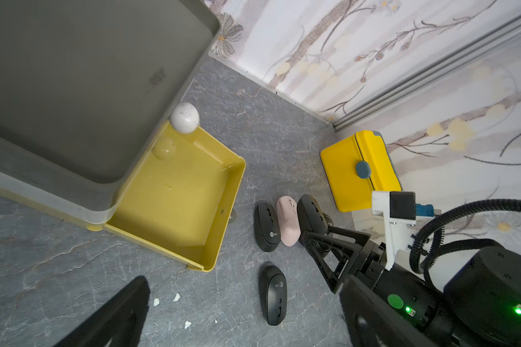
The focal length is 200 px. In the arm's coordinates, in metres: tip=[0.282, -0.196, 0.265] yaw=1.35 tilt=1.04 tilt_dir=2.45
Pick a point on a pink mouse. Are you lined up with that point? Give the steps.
Pink mouse: pixel (289, 220)
Going straight down, the gripper lands at: (133, 273)
Error right in the picture ~ 0.295 m
Error up in the picture ~ 0.098 m
Picture right, in the arm's axes = (cos(yaw), sin(yaw)) = (cos(1.35), sin(1.35)) = (0.219, 0.976)
Picture up, in the arm's axes = (-sin(yaw), cos(yaw)) = (-0.976, 0.219)
Move = error right * picture right + error up * picture up = 0.295 * (0.219, 0.976) + 0.098 * (-0.976, 0.219) = (-0.031, 0.309) m
Goal = tip + move = (0.282, -0.196) + (-0.031, 0.309) = (0.251, 0.113) m
Distance to move = sqrt((-0.031)**2 + 0.309**2) = 0.311 m
Lined up (within 0.02 m)? 0.311 >= 0.02, so no
